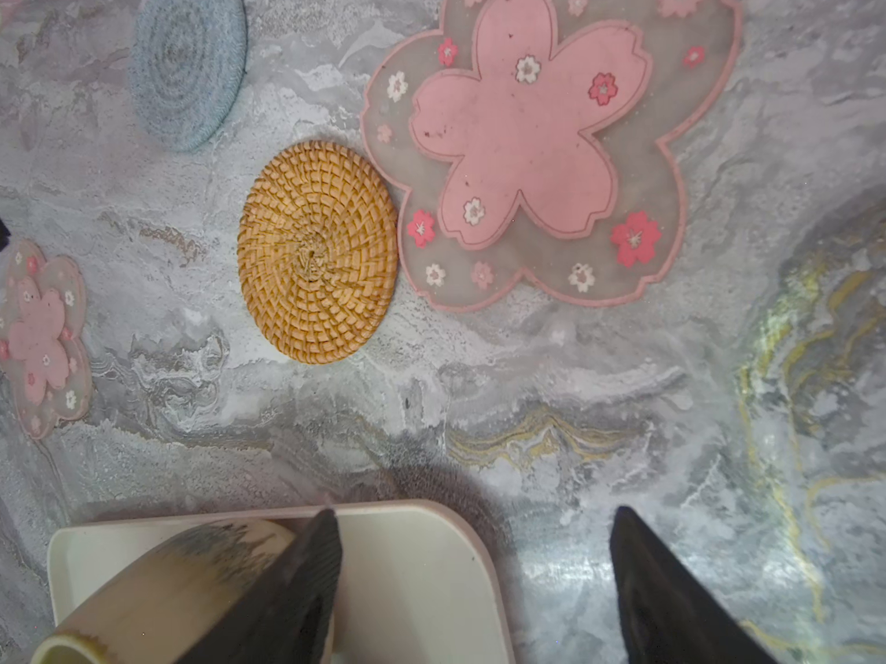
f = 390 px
gripper to the beige-yellow cup located at column 171, row 583 move?? left right up down fwd back
A rough figure will do. Use a full sentence.
Along the gripper's own axes, the beige-yellow cup located at column 171, row 583 is offset from the fingertips by 116 mm to the left, 71 mm down and 30 mm forward.
